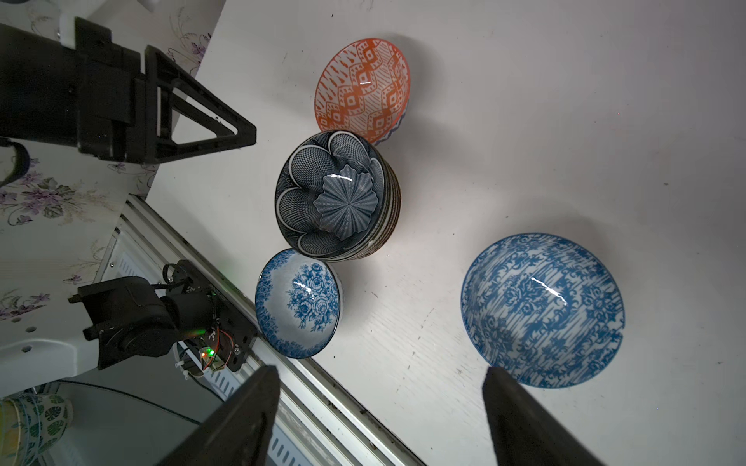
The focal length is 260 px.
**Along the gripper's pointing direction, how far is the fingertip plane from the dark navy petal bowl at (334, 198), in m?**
0.205 metres

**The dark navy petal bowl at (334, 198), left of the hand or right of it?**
left

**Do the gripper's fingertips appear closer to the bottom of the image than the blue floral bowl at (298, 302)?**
yes

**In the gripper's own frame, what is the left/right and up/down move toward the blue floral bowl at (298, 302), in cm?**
left: 10.3 centimetres / down: 14.6 centimetres

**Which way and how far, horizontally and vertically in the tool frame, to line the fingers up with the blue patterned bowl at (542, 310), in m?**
right: 0.160 metres / down: 0.087 metres

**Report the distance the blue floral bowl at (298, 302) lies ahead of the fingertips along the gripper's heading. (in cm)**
20.9 centimetres

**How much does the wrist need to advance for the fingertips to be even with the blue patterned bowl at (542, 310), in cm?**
13.2 centimetres

